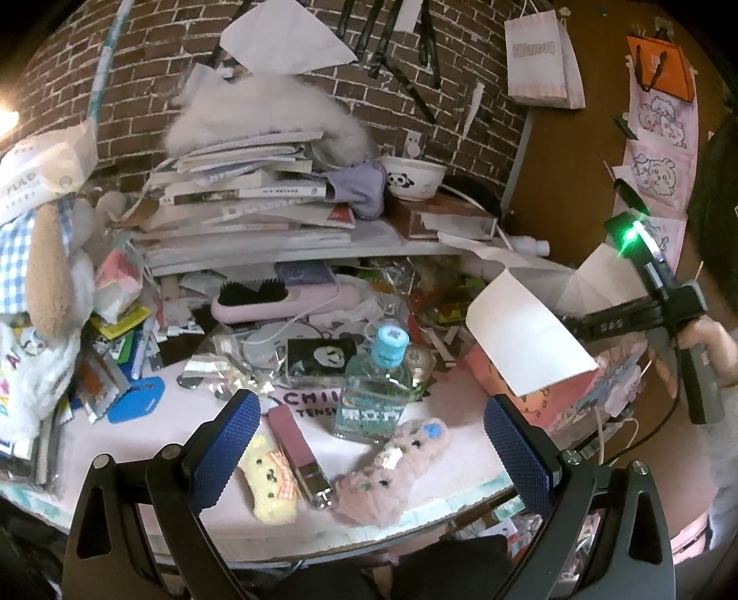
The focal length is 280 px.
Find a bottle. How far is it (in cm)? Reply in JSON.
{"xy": [377, 384], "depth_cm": 18.7}
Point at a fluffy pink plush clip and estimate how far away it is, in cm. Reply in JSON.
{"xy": [372, 495], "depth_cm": 15.8}
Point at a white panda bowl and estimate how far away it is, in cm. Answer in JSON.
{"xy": [413, 180], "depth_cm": 39.2}
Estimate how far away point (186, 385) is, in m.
0.23
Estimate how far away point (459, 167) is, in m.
0.70
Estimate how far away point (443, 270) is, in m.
0.50
